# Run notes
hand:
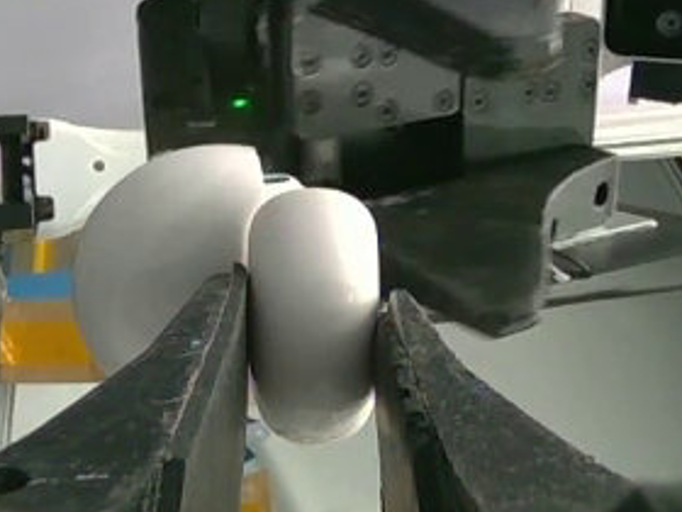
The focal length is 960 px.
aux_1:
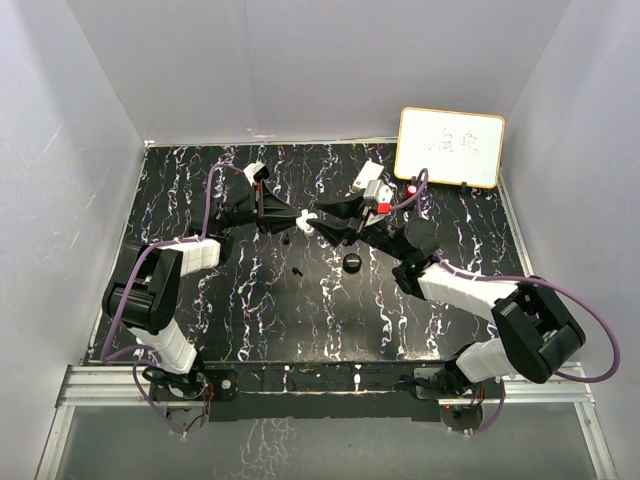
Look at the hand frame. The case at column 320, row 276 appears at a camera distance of 14.0 centimetres.
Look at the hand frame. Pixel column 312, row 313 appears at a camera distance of 14.0 centimetres.
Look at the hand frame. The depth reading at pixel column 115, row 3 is 80.3 centimetres.
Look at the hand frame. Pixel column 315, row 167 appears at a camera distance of 25.7 centimetres.
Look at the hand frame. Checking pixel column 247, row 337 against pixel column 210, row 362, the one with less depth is pixel column 210, row 362.
